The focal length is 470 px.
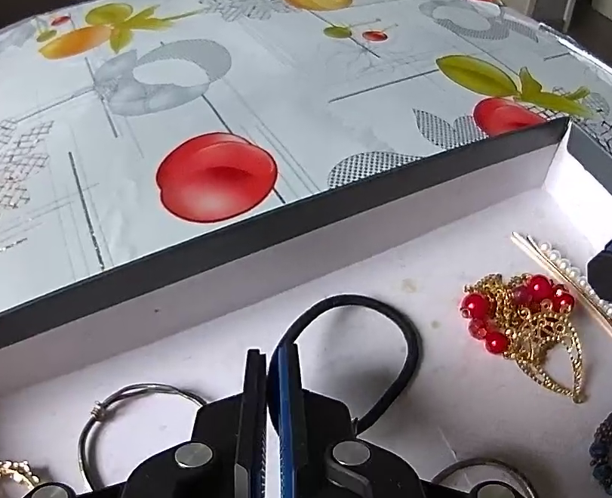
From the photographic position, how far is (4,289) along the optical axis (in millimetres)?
166

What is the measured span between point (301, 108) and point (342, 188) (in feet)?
0.369

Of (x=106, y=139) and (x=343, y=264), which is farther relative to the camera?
(x=106, y=139)

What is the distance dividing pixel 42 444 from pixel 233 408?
0.269 ft

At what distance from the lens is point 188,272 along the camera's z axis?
0.136 m

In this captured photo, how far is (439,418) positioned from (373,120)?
0.155 metres

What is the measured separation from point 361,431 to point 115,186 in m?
0.152

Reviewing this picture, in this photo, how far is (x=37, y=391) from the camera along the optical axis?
0.444 feet

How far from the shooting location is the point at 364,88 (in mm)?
255

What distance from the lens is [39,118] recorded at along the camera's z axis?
240 mm

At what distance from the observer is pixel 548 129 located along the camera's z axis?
0.174 metres

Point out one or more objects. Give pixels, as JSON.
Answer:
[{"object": "black hair tie", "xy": [356, 346]}]

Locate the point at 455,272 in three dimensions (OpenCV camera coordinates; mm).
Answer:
(58, 9, 173)

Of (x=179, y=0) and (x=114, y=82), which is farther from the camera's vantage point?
(x=179, y=0)

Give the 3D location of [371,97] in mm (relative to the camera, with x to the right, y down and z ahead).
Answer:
(37, -85, 249)

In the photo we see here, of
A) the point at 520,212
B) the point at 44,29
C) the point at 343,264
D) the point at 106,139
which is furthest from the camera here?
the point at 44,29

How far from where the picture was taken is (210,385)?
0.143m

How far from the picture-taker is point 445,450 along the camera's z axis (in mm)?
131
